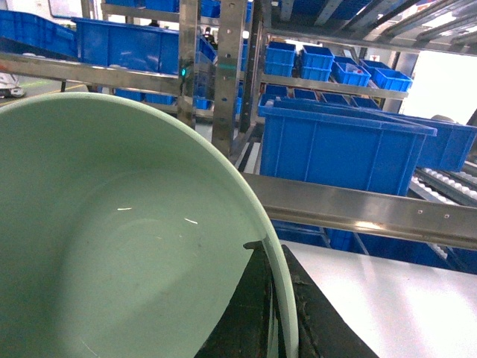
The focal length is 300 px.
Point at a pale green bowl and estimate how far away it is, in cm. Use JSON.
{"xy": [128, 219], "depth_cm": 11.8}
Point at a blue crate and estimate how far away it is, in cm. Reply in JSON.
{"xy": [360, 149], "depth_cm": 58.6}
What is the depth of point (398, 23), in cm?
110.9
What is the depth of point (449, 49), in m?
1.216
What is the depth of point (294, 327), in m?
0.069
